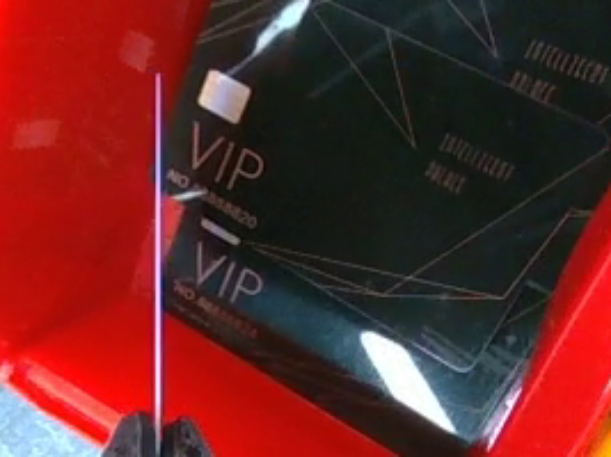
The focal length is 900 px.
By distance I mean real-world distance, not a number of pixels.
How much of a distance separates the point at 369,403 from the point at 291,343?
0.022 metres

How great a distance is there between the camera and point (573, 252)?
178 millimetres

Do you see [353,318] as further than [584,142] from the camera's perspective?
Yes

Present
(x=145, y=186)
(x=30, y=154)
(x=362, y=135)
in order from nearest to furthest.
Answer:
(x=30, y=154) → (x=362, y=135) → (x=145, y=186)

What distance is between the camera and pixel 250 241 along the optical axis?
20.6cm

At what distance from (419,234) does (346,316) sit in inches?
1.01

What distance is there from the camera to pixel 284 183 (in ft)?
0.654

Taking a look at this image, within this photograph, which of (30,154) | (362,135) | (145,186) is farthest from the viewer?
(145,186)

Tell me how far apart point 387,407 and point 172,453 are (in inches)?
3.57

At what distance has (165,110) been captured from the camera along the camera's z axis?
204 millimetres

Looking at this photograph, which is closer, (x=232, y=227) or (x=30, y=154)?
(x=30, y=154)

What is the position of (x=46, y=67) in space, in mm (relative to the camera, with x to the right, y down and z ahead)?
(-47, -30, 163)

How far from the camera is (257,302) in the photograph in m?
0.210

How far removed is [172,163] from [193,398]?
5.5 cm

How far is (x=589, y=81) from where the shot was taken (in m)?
0.173

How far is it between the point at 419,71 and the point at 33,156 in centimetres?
7.7

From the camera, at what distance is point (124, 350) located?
0.210 m

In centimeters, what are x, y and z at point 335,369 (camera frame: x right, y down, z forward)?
(0.7, 3.2, 20.6)

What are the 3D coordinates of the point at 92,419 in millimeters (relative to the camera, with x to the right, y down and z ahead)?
(-47, 42, 193)

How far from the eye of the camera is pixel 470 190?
184mm

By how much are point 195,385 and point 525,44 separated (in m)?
0.101

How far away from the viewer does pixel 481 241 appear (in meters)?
0.185
